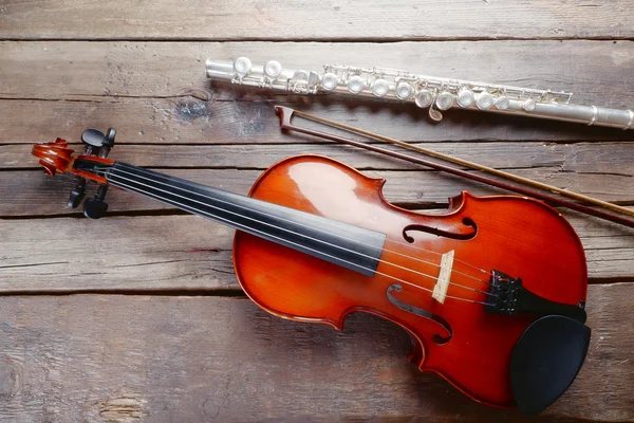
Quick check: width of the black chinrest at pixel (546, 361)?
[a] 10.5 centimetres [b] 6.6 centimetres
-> [b] 6.6 centimetres
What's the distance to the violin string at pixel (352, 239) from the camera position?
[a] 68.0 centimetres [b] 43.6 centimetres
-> [a] 68.0 centimetres
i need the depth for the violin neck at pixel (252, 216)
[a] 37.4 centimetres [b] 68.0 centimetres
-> [b] 68.0 centimetres
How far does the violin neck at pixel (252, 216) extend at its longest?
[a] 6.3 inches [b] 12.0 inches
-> [b] 12.0 inches
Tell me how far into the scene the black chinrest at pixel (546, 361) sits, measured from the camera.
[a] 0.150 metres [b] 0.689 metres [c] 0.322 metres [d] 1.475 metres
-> [b] 0.689 metres
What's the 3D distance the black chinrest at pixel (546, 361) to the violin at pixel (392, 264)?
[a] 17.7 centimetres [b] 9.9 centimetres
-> [a] 17.7 centimetres
